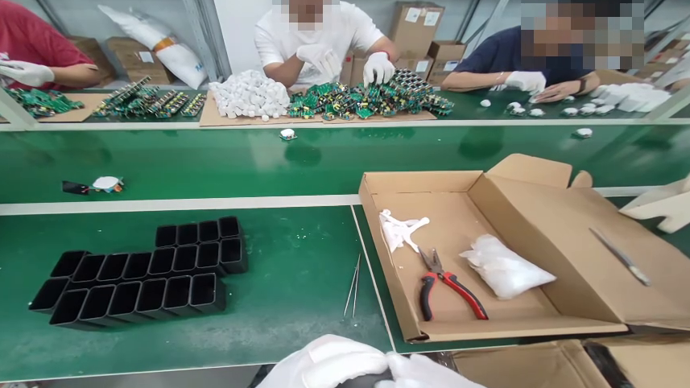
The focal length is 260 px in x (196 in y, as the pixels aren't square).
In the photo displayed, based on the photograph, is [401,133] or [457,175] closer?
[457,175]

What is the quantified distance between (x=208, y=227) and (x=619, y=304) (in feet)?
1.943

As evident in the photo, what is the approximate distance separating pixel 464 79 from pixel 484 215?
2.870 ft

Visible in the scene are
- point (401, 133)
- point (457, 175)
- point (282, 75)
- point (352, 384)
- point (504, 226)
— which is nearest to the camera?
point (352, 384)

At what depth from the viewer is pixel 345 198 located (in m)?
0.560

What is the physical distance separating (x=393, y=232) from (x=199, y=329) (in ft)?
1.219

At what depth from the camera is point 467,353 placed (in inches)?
14.24

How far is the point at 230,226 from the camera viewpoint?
1.296 feet

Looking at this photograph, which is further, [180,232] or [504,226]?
[504,226]

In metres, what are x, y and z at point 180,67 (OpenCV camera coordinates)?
(-1.441, -1.418, 2.364)

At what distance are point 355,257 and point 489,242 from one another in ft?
0.714

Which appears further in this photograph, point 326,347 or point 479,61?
point 479,61

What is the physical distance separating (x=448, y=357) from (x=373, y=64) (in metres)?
1.004

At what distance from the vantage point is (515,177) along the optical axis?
0.595 m

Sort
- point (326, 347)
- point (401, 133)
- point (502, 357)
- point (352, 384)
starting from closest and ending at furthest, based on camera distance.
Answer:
point (352, 384) → point (326, 347) → point (502, 357) → point (401, 133)

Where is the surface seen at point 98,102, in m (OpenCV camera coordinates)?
(-0.795, -0.382, 0.813)

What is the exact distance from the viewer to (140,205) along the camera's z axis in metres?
0.437

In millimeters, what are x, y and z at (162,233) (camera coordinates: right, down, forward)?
(-291, 81, 366)

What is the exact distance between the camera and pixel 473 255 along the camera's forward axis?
42.3 centimetres

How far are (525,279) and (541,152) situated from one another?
4.372 feet

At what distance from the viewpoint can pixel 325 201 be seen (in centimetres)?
54.3

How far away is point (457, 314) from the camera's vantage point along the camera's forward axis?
360 millimetres

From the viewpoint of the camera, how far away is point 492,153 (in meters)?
1.548
